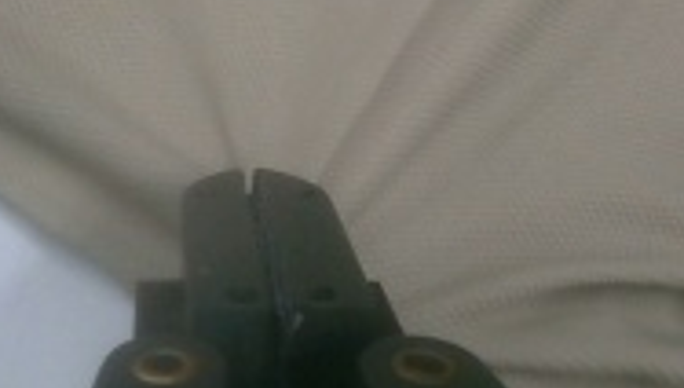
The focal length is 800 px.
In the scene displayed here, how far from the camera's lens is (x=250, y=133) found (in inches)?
4.33

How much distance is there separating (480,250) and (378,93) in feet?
0.09

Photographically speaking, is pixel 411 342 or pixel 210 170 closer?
pixel 411 342

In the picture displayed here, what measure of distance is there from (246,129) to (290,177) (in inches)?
0.55

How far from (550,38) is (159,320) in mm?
81

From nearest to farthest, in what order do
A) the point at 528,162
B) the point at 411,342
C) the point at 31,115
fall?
1. the point at 411,342
2. the point at 31,115
3. the point at 528,162

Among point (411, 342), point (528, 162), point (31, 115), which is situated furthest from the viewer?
point (528, 162)

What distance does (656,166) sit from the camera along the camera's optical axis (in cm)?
12.7

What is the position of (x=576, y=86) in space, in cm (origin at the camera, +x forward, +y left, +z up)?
(13.1, -3.4, 1.6)

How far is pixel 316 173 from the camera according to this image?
11.0 cm

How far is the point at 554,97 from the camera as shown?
12.9 centimetres

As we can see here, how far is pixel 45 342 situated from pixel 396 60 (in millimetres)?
65

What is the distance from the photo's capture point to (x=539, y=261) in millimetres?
114

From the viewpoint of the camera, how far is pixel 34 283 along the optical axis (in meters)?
0.10

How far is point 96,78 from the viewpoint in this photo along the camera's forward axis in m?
0.10

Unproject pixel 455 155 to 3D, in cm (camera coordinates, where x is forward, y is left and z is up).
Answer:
(11.8, -1.5, 0.5)

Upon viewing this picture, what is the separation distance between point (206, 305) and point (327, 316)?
12 millimetres

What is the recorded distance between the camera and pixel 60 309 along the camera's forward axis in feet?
0.31

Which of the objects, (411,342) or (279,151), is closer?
(411,342)

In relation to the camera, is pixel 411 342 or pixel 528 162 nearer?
pixel 411 342

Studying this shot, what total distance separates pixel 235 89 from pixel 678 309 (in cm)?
6.8

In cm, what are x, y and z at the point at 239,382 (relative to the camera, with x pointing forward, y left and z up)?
(7.7, 1.0, -1.8)

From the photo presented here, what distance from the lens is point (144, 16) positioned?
0.11m
